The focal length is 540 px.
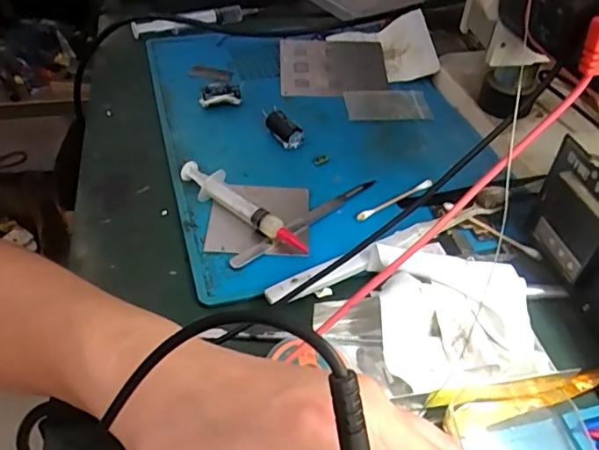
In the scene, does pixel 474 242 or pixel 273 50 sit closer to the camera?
pixel 474 242

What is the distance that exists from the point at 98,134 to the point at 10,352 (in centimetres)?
24.0

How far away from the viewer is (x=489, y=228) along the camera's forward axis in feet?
1.190

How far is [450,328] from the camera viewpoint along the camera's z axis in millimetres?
294

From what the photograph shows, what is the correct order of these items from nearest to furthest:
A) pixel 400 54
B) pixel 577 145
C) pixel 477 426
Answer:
pixel 477 426 → pixel 577 145 → pixel 400 54

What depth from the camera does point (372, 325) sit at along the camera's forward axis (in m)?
0.306

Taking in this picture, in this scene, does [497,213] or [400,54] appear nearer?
[497,213]

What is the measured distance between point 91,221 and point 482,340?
0.257 m

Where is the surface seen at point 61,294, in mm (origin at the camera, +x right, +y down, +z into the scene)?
(-107, 31, 242)

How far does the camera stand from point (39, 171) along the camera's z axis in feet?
5.054

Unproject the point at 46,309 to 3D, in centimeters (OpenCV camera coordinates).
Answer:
(-10.9, 3.7, 23.2)

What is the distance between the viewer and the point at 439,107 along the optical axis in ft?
1.544

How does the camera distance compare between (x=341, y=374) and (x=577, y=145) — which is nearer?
(x=341, y=374)

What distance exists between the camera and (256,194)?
0.386 meters

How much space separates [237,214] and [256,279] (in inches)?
2.01

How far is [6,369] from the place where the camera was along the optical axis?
236 mm

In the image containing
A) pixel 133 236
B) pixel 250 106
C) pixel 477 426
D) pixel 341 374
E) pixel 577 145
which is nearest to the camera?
pixel 341 374

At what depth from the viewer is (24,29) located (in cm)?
99.9

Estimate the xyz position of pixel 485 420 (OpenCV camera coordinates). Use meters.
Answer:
(0.092, 0.097, 0.266)

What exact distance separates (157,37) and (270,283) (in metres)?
0.344

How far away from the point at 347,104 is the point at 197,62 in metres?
0.156

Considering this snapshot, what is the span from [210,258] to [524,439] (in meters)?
0.200

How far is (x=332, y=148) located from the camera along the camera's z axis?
1.389 feet
